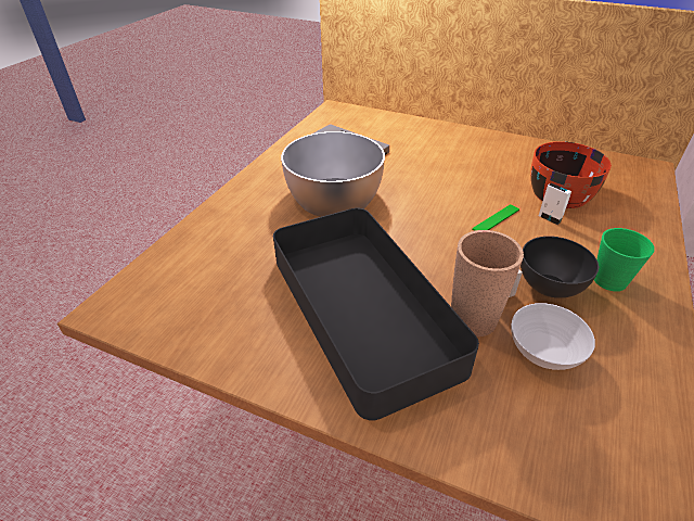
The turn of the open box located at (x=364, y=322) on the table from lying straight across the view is 65 deg.
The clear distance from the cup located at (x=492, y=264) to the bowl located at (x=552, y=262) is 6 cm.
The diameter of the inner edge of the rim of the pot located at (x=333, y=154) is 20 cm.
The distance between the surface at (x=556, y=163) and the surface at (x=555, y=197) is 19 cm.
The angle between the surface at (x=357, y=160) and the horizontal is 75 deg.
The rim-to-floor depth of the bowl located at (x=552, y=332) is 4 cm.
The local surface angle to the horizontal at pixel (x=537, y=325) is 47 deg.
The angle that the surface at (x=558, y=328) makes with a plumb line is 41 deg.
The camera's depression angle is 41 deg.
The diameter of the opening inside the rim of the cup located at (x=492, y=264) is 8 cm.
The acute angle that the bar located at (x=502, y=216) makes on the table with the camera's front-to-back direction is 50 deg.
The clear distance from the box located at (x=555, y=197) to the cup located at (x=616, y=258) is 13 cm.
